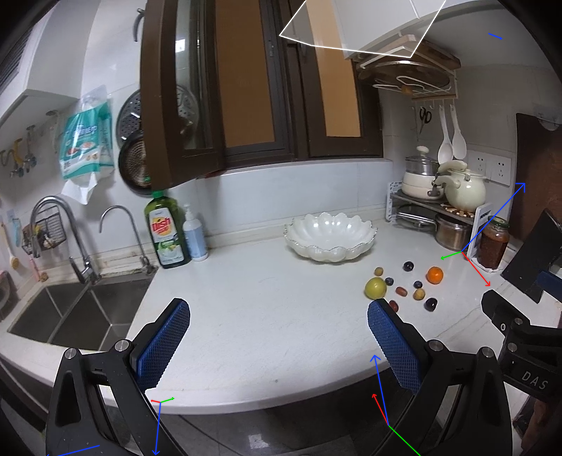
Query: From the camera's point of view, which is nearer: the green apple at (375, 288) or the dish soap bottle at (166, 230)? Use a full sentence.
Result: Of the dish soap bottle at (166, 230) and the green apple at (375, 288), the one nearer the lens is the green apple.
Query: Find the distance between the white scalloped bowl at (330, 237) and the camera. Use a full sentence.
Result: The white scalloped bowl at (330, 237) lies at roughly 71.7 cm from the camera.
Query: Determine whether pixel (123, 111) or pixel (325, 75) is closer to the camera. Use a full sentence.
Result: In the comparison between pixel (123, 111) and pixel (325, 75), the closer to the camera is pixel (123, 111).
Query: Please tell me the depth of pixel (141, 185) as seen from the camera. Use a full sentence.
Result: Pixel (141, 185) is at a depth of 58.6 cm.
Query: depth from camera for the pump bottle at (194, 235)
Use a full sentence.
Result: The camera's distance to the pump bottle at (194, 235) comes out to 63.0 cm.
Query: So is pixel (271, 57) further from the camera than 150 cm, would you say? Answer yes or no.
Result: No
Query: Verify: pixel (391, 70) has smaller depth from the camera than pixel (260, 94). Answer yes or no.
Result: Yes
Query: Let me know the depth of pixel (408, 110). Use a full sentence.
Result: Seen from the camera, pixel (408, 110) lies at a depth of 64.8 cm.
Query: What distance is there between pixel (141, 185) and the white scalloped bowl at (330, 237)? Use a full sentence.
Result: The distance of pixel (141, 185) from the white scalloped bowl at (330, 237) is about 66.0 cm.
